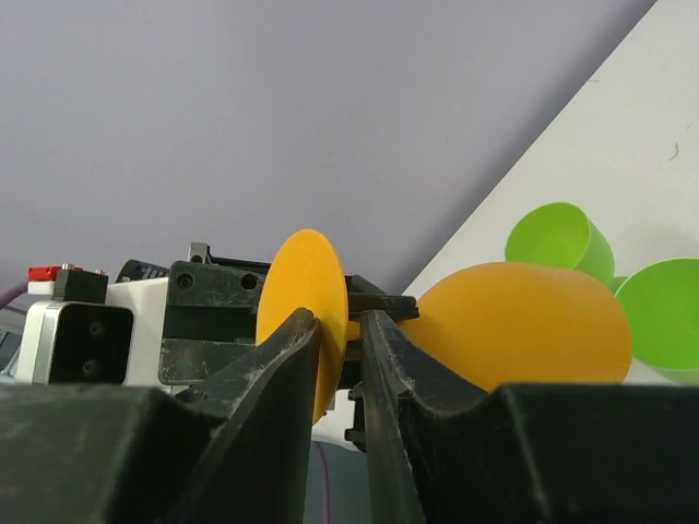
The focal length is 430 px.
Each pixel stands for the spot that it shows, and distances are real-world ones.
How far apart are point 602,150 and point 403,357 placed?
621mm

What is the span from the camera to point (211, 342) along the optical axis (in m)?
0.205

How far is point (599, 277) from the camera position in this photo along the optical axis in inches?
15.18

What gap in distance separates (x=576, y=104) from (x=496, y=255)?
26.7cm

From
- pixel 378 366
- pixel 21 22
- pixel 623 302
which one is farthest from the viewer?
pixel 21 22

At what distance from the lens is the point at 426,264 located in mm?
804

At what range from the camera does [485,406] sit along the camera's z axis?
0.033m

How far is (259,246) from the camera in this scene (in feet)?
2.276

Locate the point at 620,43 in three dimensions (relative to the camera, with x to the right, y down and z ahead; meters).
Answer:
(0.415, -0.326, 0.642)

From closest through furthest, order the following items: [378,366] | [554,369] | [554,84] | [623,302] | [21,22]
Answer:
1. [378,366]
2. [554,369]
3. [623,302]
4. [21,22]
5. [554,84]

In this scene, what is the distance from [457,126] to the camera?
67.3cm

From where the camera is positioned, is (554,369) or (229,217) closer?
(554,369)

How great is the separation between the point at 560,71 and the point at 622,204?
0.882 ft

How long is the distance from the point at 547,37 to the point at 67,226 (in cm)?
75.3

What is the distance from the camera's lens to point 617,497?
2.9 centimetres

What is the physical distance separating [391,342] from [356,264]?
2.167ft

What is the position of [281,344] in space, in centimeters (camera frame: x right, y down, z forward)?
(-1.5, 2.0, 10.0)

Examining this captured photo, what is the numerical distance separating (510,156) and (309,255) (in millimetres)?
666

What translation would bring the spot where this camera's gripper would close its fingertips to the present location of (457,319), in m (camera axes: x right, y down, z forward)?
(0.047, 0.006, 0.023)

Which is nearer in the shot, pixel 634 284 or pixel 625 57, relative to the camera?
pixel 634 284

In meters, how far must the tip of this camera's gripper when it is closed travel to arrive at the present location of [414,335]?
0.036

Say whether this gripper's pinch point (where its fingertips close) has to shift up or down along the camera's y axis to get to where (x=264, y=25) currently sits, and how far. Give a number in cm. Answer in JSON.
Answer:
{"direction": "up", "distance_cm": 30.7}

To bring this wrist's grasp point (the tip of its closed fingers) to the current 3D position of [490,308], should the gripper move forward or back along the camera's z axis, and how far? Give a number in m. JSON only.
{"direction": "forward", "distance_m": 0.026}

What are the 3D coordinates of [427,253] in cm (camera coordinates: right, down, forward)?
(14.9, -0.9, 79.3)

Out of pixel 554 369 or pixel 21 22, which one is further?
pixel 21 22

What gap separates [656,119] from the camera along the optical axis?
54.1cm

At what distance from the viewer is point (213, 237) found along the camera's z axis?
0.664 metres
